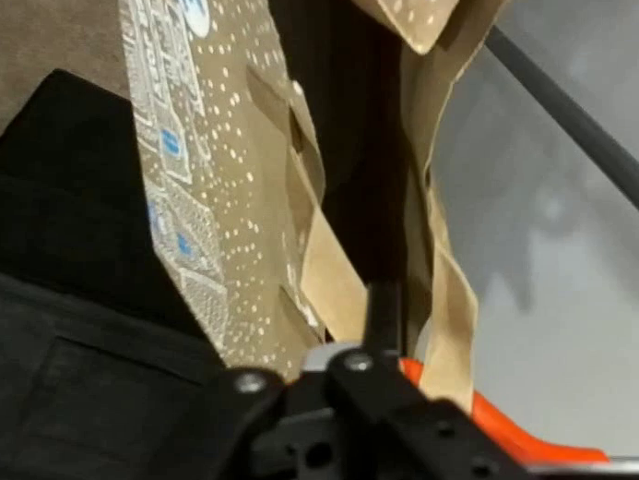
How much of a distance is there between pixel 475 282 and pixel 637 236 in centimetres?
31.6

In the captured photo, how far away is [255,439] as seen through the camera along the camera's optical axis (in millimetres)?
107

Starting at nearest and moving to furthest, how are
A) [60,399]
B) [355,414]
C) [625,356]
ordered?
[355,414]
[625,356]
[60,399]

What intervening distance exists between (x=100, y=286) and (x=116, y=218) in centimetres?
19.2

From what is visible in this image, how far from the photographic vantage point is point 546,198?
2.964 feet

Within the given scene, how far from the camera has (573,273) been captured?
0.789 metres

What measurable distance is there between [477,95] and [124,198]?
68.9 cm

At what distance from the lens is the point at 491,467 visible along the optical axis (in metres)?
0.085

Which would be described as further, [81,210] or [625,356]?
[81,210]

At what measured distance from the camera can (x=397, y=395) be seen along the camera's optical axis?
10.9 centimetres

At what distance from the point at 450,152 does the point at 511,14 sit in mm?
281

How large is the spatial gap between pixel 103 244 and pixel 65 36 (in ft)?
2.033

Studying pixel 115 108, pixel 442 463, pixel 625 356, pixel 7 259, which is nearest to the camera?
pixel 442 463

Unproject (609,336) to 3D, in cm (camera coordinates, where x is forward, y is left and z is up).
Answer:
(69.5, -31.3, -10.4)

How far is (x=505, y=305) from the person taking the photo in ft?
2.957

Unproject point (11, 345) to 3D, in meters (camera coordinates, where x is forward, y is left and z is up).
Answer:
(1.148, 0.481, -0.168)

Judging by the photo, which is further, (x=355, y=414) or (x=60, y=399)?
(x=60, y=399)

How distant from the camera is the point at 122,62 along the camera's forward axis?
1628 mm

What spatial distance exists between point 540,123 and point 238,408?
969 mm

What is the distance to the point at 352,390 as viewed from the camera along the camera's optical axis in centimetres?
11.3

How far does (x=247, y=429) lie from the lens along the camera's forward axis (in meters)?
0.105

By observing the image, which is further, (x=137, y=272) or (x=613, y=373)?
(x=137, y=272)

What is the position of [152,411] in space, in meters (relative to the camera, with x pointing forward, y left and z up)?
(1.244, 0.290, -0.303)
